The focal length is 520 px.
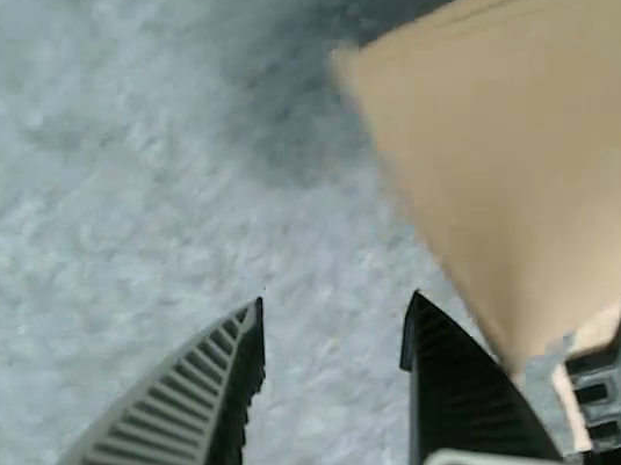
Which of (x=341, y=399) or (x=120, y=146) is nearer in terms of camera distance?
(x=120, y=146)

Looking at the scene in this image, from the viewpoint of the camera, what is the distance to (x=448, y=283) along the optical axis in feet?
0.531

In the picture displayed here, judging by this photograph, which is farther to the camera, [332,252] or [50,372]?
[50,372]

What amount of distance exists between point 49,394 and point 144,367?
0.041 metres

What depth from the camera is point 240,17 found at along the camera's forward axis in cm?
14.1

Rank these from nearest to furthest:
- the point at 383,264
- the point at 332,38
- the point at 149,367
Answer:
the point at 332,38 < the point at 383,264 < the point at 149,367

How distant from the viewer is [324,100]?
0.146 metres

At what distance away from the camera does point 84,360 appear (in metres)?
0.187

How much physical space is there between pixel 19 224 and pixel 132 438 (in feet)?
0.372

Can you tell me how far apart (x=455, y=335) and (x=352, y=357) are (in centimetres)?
6.8

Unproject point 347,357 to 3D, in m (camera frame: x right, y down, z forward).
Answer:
(0.012, 0.042, 0.174)

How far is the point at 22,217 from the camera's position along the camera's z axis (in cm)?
17.0

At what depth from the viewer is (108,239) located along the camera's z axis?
16.9 centimetres

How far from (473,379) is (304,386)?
0.303ft

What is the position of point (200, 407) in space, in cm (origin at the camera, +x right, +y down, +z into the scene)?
(-2.0, 3.1, 9.3)

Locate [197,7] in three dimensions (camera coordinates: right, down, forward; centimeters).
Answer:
(-3.0, -6.0, 14.2)

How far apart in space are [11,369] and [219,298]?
0.282ft

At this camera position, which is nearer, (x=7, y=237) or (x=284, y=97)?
(x=284, y=97)

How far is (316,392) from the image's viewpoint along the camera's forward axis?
18.0 cm

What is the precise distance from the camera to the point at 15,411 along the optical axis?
19.9 centimetres

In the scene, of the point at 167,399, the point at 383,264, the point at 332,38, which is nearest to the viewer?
the point at 167,399

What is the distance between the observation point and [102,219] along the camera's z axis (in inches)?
6.56

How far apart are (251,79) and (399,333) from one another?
91mm
